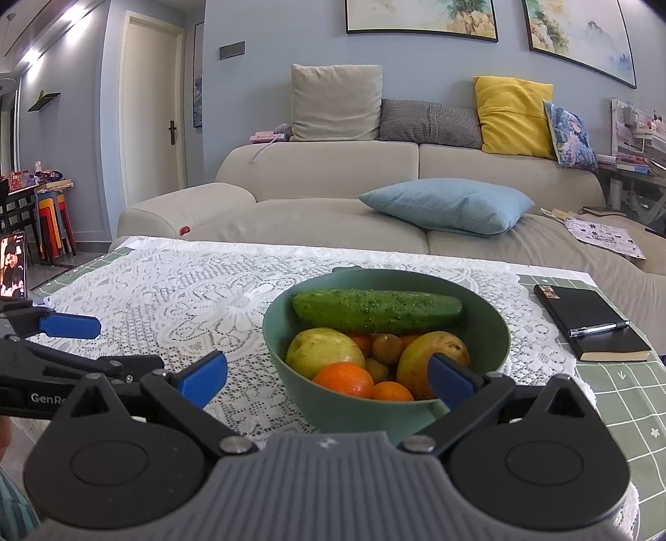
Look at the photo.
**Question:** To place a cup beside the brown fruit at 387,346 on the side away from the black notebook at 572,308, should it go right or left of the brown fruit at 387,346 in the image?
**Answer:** Left.

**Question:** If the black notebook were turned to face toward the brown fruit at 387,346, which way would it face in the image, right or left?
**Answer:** Left.

